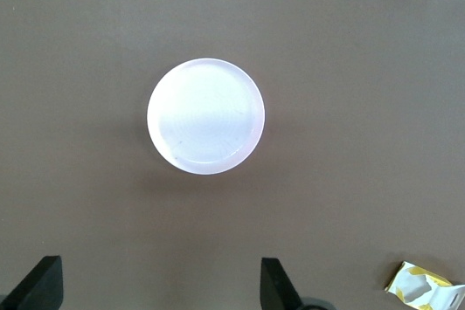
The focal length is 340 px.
<question>Where does the white plate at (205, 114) sit, left or right, with respect to the gripper?</question>
<answer>right</answer>
<question>What distance is the white plate from the camera at (millimeters)?</question>
<answer>Looks like 546 mm.</answer>
<question>Up or down, in the image from the gripper's camera, to point the fingers at the white plate?</question>
<answer>Up from the camera's view.</answer>
